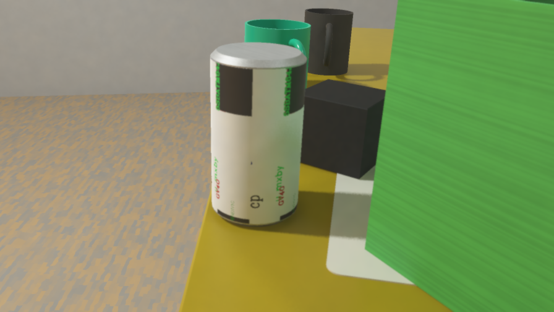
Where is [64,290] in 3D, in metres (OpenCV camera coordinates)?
(-0.695, 0.440, 1.612)

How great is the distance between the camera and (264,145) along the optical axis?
1.079 ft

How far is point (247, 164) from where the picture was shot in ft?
1.096

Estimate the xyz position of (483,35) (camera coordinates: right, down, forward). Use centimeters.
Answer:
(9.8, -5.7, 23.3)

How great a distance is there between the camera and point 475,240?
260 mm

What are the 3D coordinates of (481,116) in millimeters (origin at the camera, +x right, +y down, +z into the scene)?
(101, -19, 243)

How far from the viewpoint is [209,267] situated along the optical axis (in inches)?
12.29

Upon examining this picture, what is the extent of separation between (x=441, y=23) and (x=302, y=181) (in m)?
0.209

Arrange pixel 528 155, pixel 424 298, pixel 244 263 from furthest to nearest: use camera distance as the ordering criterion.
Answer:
pixel 244 263 > pixel 424 298 > pixel 528 155

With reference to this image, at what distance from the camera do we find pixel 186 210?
6.957ft

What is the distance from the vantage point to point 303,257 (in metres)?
0.326

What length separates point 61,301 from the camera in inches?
61.54

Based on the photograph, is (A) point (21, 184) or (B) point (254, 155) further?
(A) point (21, 184)

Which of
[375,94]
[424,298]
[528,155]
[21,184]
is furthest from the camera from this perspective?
[21,184]

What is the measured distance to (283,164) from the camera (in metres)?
0.341

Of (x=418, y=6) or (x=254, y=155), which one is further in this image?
(x=254, y=155)

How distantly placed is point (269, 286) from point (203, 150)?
8.093 feet

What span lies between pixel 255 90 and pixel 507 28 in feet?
0.489

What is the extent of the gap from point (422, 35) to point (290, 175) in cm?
13.6

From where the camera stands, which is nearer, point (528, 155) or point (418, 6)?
point (528, 155)

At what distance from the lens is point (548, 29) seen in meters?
0.209

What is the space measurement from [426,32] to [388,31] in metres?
0.999

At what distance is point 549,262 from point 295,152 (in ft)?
0.565
